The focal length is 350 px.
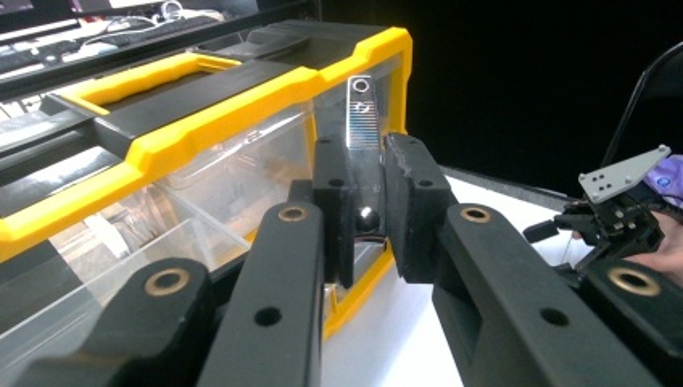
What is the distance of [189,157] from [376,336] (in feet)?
1.06

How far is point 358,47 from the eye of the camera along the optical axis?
28.5 cm

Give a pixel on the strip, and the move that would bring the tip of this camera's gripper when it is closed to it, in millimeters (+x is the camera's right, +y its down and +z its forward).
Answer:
(363, 121), offset (3, -22, 21)

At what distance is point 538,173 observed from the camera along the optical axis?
3.987 ft

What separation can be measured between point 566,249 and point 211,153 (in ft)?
1.67

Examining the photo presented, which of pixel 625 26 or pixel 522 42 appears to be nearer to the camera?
pixel 625 26

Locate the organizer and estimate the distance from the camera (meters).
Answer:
(242,104), 0.207 meters

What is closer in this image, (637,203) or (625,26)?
(637,203)

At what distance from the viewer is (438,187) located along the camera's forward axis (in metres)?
0.08

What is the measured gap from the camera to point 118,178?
162mm

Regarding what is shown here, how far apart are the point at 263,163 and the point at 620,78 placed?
1125mm

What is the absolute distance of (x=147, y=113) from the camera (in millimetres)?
198

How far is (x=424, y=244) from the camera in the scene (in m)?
0.09

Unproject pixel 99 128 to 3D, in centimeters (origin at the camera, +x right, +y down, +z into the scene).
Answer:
(-13.7, -3.7, 19.6)

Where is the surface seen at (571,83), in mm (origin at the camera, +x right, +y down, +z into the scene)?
(680, -328, 1026)

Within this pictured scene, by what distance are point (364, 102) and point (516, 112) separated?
1.21 m

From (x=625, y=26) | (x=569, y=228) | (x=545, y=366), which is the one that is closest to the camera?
(x=545, y=366)

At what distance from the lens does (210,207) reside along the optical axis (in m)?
0.22

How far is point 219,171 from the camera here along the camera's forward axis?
0.704 ft
